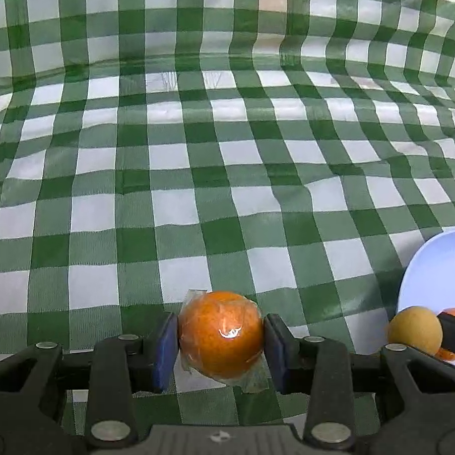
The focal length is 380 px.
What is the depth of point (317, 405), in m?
0.07
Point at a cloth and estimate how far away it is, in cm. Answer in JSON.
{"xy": [262, 95], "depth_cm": 36.0}
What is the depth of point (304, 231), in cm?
27.1
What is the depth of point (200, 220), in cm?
26.4
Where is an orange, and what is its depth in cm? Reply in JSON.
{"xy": [220, 327], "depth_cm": 13.2}
